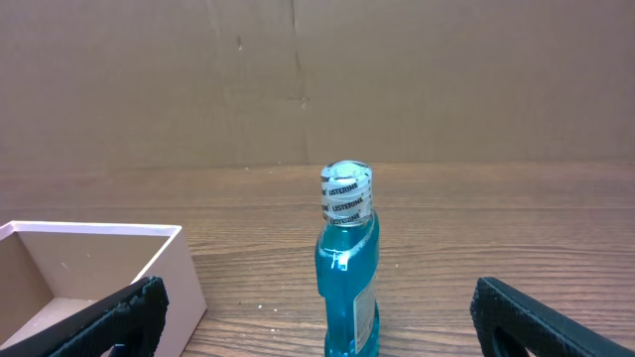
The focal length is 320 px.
fingertips to the mouthwash bottle at (x=347, y=247) along approach axis (m) ... 0.087
the mouthwash bottle at (x=347, y=247) lateral position vs fingertips (m; count right as positive) ... 0.019
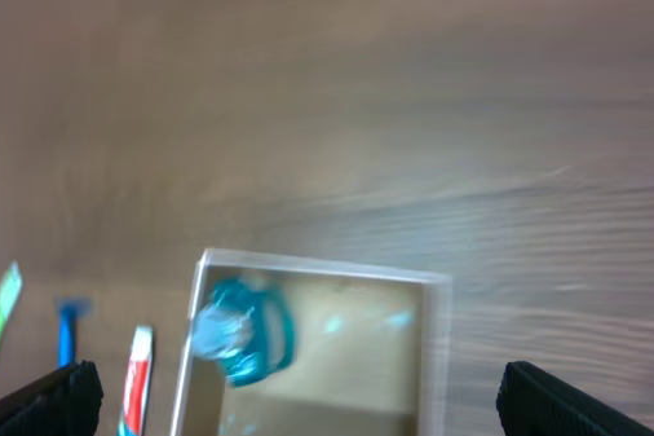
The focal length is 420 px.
fingertips to the box at (x=347, y=409) along approach axis (m) ... 0.210
the box at (x=347, y=409) lateral position vs fingertips (m; positive means right) ... 0.048
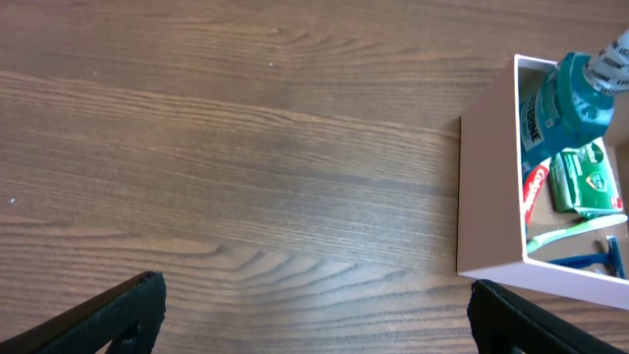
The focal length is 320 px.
fingertips to the blue razor at (x=610, y=259) along approach axis (m) ... 0.182
the mouthwash bottle at (x=566, y=112) lateral position vs fingertips (m; use signs: + is right) ... 0.187
